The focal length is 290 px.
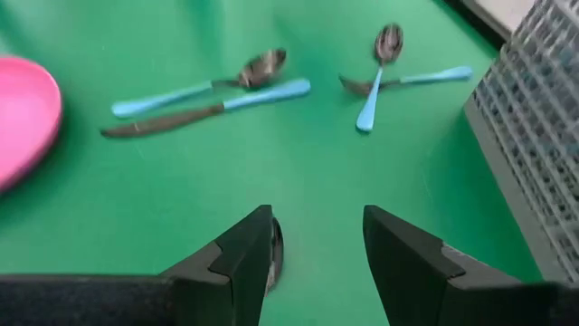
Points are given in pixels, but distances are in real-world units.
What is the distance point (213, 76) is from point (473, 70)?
321 millimetres

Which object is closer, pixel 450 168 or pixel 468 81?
pixel 450 168

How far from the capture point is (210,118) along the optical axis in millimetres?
316

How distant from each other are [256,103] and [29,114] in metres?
0.240

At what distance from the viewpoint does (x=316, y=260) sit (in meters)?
0.238

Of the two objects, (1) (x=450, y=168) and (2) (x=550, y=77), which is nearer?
(2) (x=550, y=77)

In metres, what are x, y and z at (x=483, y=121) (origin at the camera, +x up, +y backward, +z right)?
(0.043, -0.294, 0.195)

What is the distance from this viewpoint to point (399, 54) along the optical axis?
1.230 feet

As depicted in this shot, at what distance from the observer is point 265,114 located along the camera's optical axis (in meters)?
0.320

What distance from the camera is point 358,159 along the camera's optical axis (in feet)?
0.952

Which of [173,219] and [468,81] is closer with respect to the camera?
[173,219]

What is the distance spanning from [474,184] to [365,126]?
0.117 m

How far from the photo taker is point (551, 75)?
0.216 meters

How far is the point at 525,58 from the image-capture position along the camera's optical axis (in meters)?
0.238

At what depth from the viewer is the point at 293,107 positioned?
0.326 meters

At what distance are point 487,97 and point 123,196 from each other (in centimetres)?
36.1

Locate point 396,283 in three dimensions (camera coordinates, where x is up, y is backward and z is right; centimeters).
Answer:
(-3.3, -8.0, 2.9)

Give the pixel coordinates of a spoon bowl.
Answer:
(275, 252)
